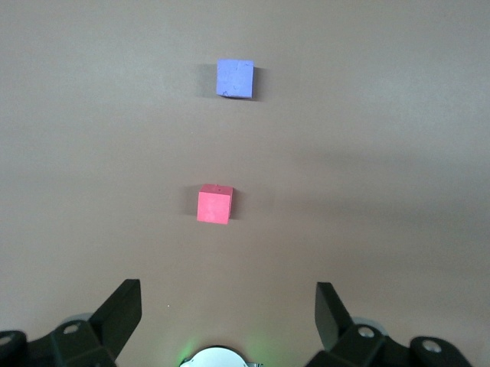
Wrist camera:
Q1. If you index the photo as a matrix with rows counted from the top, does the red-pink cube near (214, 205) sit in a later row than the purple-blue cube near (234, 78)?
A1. yes

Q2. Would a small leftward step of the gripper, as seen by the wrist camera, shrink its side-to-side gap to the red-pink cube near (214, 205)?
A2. yes

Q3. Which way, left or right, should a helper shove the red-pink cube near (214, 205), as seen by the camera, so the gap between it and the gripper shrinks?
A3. right

